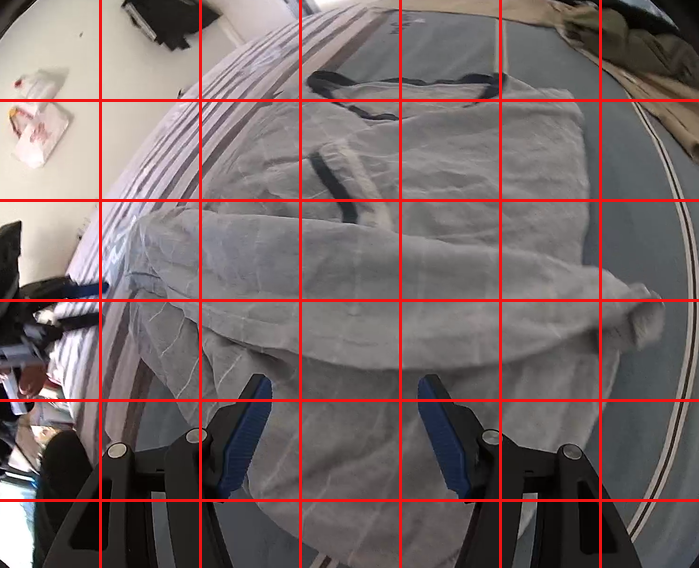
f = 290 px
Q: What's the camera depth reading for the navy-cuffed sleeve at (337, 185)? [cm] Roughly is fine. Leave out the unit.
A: 18
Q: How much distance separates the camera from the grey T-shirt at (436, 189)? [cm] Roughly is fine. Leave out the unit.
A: 17
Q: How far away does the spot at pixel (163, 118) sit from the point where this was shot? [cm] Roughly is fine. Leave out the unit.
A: 81
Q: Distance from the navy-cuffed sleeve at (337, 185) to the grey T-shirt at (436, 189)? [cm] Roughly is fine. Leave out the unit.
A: 6
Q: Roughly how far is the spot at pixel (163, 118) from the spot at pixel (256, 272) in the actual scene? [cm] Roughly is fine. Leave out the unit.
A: 111
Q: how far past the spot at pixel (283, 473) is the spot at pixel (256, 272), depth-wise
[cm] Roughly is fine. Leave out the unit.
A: 4
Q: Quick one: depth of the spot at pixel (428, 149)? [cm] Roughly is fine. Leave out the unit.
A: 19
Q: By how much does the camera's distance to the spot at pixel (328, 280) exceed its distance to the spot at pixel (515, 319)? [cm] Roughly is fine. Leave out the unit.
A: 4
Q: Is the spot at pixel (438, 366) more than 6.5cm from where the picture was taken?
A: yes
